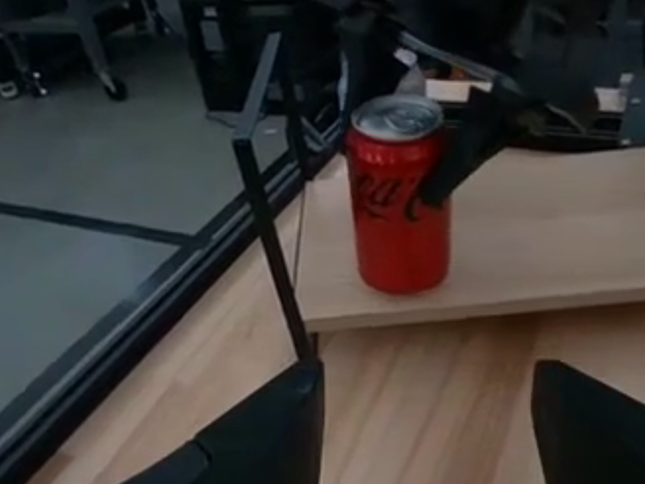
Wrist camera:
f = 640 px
**Is the point at 221,246 at a shallower depth than the point at 12,268?**
yes

**Is the point at 99,266 less than 310 cm from the camera?**
yes

**what is distance of the point at 63,353 to the camera**
approximately 192 cm

**If I'm looking through this camera, how far away is the point at 156,20?**
approximately 442 cm

**Give me the range from the camera to the point at 408,437.**
approximately 39 cm

**The point at 172,176 is how far from the camera?**
approximately 282 cm

**Estimate the real-world distance between the point at 12,268 and the point at 99,266.**
approximately 33 cm

